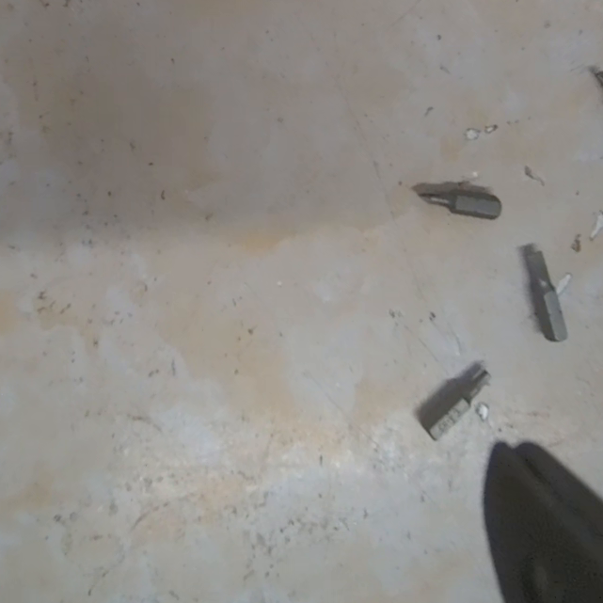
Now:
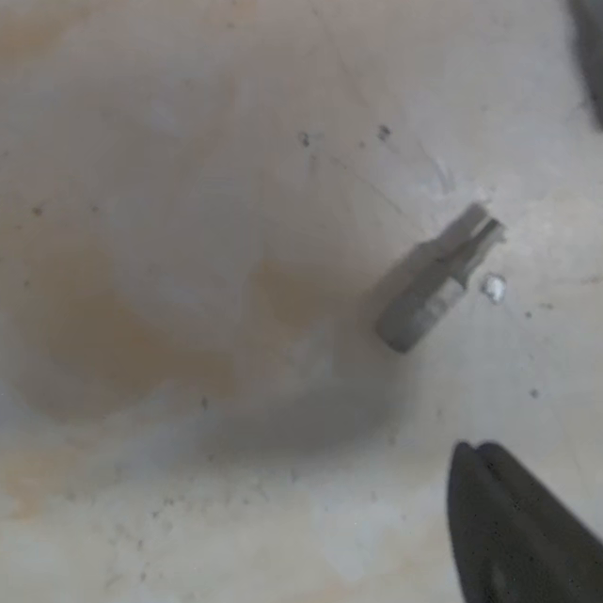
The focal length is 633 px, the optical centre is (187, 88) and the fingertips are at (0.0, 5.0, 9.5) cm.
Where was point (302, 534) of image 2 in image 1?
[365, 556]
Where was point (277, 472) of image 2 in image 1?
[355, 511]
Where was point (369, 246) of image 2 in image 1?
[420, 377]
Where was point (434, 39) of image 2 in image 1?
[460, 273]
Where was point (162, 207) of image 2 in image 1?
[316, 339]
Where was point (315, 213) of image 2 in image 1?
[394, 354]
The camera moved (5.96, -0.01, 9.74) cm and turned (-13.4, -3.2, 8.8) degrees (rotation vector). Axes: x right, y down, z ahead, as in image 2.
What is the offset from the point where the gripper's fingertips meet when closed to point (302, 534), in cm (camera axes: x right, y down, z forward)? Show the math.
Match in image 1: (365, 556)
Lens distortion: small, but non-square pixels can throw off triangulation
Estimated depth: about 11.0 cm
Right of the camera: about 2.0 cm
Down from the camera: about 7.2 cm
Offset = (right, down, depth) - fingertips = (2.0, 7.2, 11.0) - (0.0, 5.0, 9.5) = (2.0, 2.2, 1.5) cm
Between the fingers? no
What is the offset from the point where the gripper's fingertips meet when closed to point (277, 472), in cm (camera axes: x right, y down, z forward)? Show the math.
Match in image 1: (355, 511)
Lens distortion: small, but non-square pixels can throw off triangulation
Estimated depth: about 10.8 cm
Right of the camera: about 1.5 cm
Down from the camera: about 6.1 cm
Offset = (right, down, depth) - fingertips = (1.5, 6.1, 10.8) - (0.0, 5.0, 9.5) = (1.5, 1.1, 1.3) cm
Between the fingers? maybe
